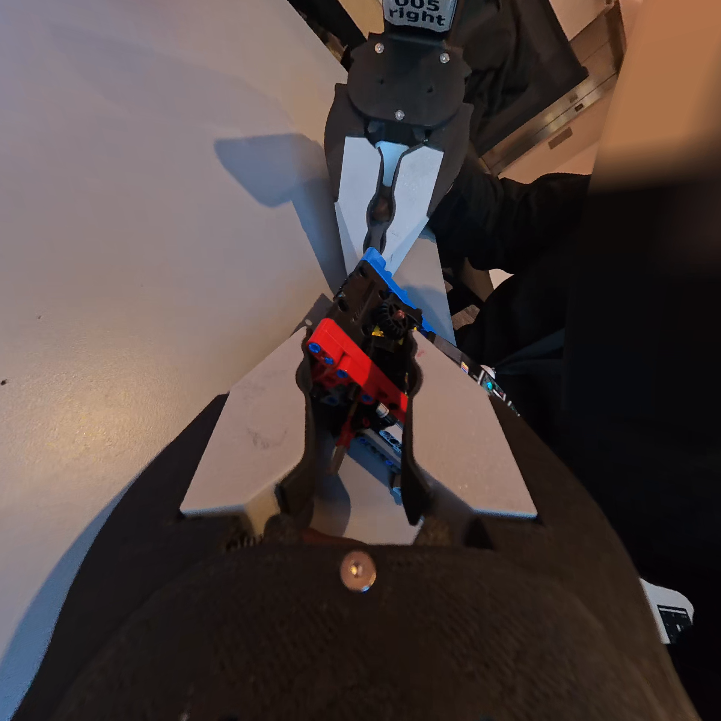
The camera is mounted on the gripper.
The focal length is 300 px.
<question>Estimate how far from the lens the lego model located at <362, 367> is. Answer in mm.</question>
<answer>Around 130 millimetres</answer>
<question>the depth at the spot at <482, 551> (mm)?</question>
<answer>Around 52 millimetres</answer>
<question>Is it the spot at <275, 450> or the spot at <317, 14> that's closer to the camera?</question>
<answer>The spot at <275, 450></answer>
